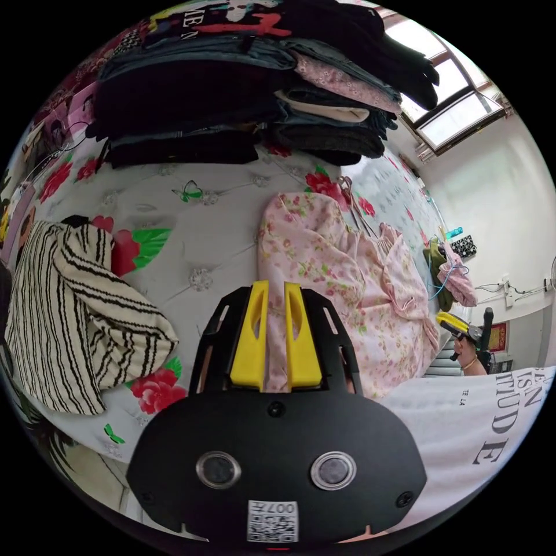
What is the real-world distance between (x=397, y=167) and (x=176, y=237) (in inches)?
70.86

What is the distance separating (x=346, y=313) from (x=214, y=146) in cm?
46.4

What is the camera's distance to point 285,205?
33.6 cm

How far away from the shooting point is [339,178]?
0.464 metres

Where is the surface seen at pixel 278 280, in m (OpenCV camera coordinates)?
(-0.002, -0.004, 0.266)

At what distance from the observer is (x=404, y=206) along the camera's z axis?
0.724 meters

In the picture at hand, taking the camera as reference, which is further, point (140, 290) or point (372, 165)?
point (372, 165)

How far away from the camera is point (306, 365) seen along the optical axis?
0.066 metres

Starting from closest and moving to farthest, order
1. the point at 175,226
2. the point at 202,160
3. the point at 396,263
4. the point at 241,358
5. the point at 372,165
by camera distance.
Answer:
the point at 241,358
the point at 175,226
the point at 202,160
the point at 396,263
the point at 372,165

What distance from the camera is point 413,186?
3.697 ft

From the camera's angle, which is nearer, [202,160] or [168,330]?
[168,330]

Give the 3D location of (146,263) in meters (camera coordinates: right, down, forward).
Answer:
(-0.207, -0.030, 0.201)

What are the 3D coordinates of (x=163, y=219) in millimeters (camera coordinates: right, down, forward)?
(-201, -109, 225)

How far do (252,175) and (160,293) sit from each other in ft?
1.021

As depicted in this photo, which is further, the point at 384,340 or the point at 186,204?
the point at 384,340

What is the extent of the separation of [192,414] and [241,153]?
438 mm

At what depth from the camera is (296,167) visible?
395 millimetres

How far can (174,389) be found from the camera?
176mm

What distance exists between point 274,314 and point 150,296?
0.196m

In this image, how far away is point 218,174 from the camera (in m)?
0.290

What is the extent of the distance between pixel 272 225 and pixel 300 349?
0.840 ft

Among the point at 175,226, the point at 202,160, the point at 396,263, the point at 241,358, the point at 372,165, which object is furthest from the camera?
the point at 372,165

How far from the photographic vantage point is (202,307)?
0.226 metres
